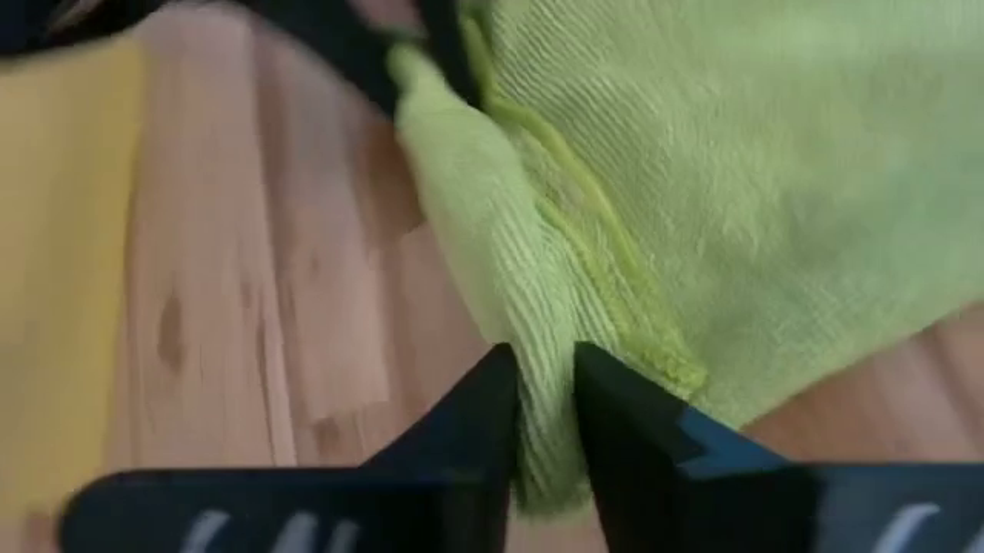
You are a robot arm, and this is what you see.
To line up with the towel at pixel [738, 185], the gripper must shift right.
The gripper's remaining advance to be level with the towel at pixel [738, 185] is 22 millimeters.
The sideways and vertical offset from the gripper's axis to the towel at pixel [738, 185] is 46 millimeters to the right and 35 millimeters up.
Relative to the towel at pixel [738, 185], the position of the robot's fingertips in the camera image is lower.
